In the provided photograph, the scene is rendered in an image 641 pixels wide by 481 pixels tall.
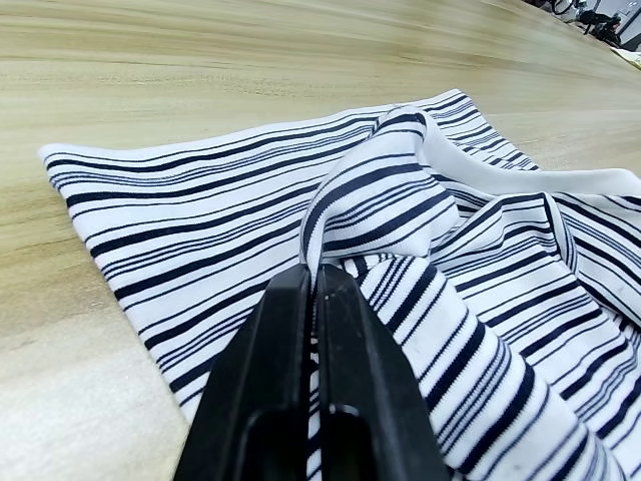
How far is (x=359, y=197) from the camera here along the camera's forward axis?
0.11 meters

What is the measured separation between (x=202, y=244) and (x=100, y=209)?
3.7cm

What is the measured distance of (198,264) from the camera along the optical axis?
0.368ft

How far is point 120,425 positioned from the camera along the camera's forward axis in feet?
0.27

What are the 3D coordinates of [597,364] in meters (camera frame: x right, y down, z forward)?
(0.124, 0.048, 0.137)

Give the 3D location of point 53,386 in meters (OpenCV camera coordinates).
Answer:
(-0.073, 0.035, 0.082)

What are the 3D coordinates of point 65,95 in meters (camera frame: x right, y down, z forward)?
(-0.121, -0.076, 0.141)

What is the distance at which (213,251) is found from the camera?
0.386 feet

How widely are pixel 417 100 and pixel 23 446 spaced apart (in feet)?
1.01

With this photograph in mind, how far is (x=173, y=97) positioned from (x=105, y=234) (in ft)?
0.32

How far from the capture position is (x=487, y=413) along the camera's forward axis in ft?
0.28

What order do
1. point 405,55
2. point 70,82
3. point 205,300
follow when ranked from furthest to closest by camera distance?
point 405,55 > point 70,82 > point 205,300

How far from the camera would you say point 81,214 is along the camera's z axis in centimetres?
10.7

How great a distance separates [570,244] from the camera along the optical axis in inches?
6.38

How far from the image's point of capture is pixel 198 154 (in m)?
0.14

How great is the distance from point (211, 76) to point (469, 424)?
218mm

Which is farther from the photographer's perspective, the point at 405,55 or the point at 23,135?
the point at 405,55

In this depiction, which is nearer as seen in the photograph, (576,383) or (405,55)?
(576,383)

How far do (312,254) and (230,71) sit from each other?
16.4 centimetres

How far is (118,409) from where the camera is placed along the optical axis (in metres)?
0.08

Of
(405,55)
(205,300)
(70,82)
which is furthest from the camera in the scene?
(405,55)

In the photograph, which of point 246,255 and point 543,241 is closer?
point 246,255

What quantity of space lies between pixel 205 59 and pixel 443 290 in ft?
0.68
